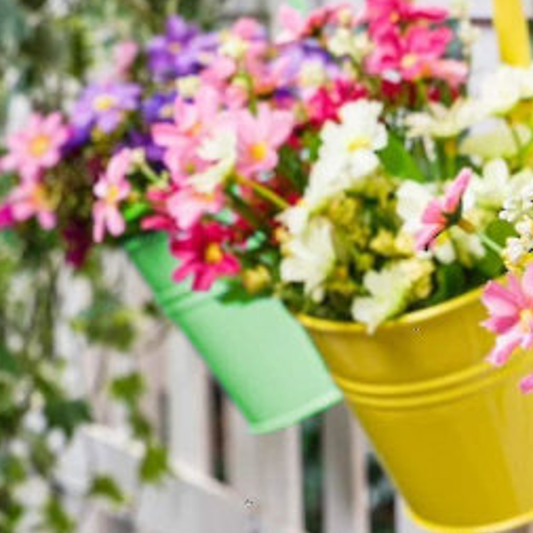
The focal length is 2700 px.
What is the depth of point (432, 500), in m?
0.919
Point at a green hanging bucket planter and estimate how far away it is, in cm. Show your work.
Position in the image: (241, 344)
Opposite edges: (127, 241), (319, 411)
Size in pixels = √((319 - 127)² + (411 - 241)²) = 256 px
Real size ≈ 10.1 cm
Depth = focal length × real size / size in pixels = 2700 × 10.1 / 256 = 106.5 cm
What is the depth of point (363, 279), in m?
0.877
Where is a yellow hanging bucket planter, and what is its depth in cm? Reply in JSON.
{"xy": [449, 367], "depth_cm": 88.1}
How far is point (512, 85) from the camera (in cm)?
86.9
